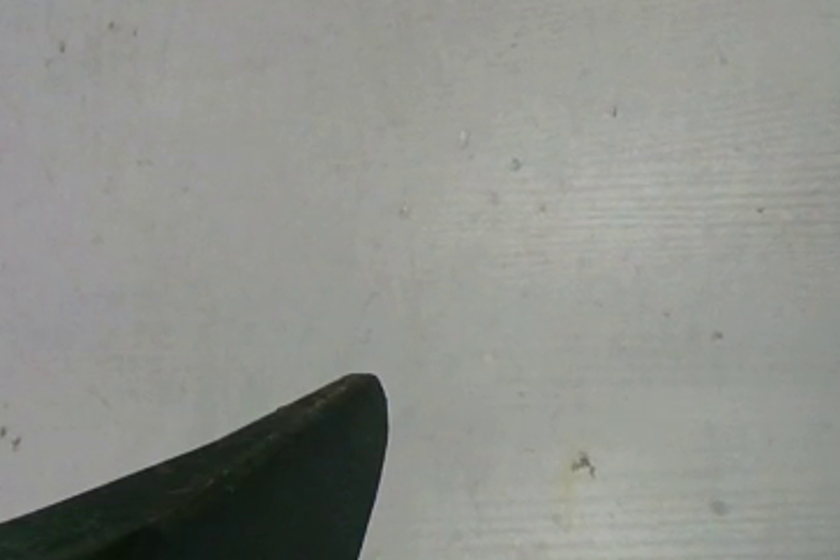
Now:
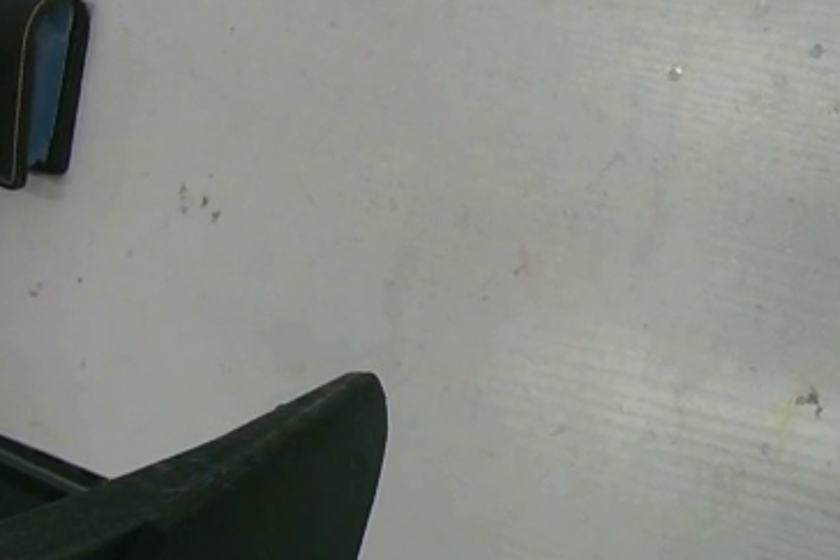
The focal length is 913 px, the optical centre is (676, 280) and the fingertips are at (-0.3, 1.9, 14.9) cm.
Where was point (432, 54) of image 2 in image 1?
[192, 245]
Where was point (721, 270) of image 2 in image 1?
[481, 371]
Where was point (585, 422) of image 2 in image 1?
[397, 540]
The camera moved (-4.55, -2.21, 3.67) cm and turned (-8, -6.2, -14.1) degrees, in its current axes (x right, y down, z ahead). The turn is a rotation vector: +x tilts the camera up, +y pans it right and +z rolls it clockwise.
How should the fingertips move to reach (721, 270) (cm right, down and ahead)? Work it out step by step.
Same point in image 1: (481, 371)
Lens distortion: small
With the camera's turn undone = (481, 371) rotated by (8, 6.2, 14.1) degrees = (581, 207)
Shift in x = 581 - 721 = -140 px
Pixels from centre = 581 - 676 = -95 px
Depth = (focal length * move right - pixels from centre * move ahead) / shift = (913 * (-4.55) - (-95) * 3.67) / (-140) = (-4154.15 - (-348.65)) / (-140) = -3805.5 / (-140) = 27.2 cm
Right of the camera = (x - centre x) * depth / focal length = (721 - 676) * 27.2 / 913 = 1.3 cm
Down from the camera = (y - centre y) * depth / focal length = (270 - 280) * 27.2 / 913 = -0.3 cm
Offset = (right, down, depth) - fingertips = (1.3, -0.3, 27.2) - (-0.3, 1.9, 14.9) = (1.6, -2.2, 12.3) cm
Between the fingers? no
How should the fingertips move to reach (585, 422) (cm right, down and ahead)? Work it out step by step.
Same point in image 1: (397, 540)
Lens distortion: small
With the camera's turn undone = (397, 540) rotated by (8, 6.2, 14.1) degrees = (470, 343)
Shift in x = 470 - 585 = -115 px
Pixels from centre = 470 - 676 = -206 px
Depth = (focal length * move right - pixels from centre * move ahead) / shift = (913 * (-4.55) - (-206) * 3.67) / (-115) = (-4154.15 - (-756.02)) / (-115) = -3398.13 / (-115) = 29.5 cm
Right of the camera = (x - centre x) * depth / focal length = (585 - 676) * 29.5 / 913 = -2.9 cm
Down from the camera = (y - centre y) * depth / focal length = (422 - 280) * 29.5 / 913 = 4.6 cm
Offset = (right, down, depth) - fingertips = (-2.9, 4.6, 29.5) - (-0.3, 1.9, 14.9) = (-2.6, 2.7, 14.6) cm
Between the fingers? no
